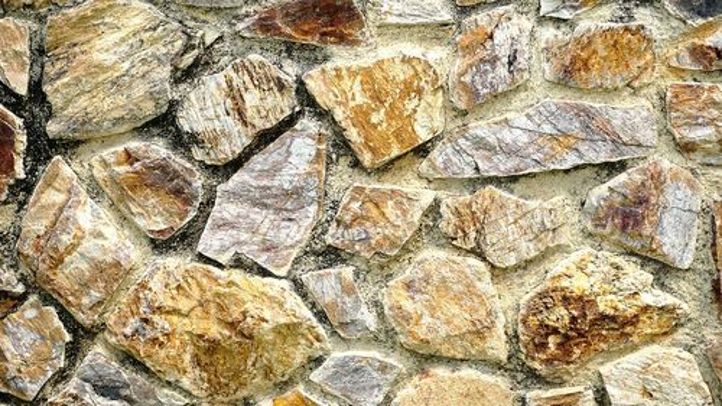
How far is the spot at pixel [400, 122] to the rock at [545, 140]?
0.25 meters
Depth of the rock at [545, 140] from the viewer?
2.39 meters
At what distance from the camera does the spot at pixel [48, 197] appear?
2.47 meters
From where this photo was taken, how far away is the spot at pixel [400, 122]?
2.42 meters
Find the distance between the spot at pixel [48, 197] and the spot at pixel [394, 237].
0.61 meters
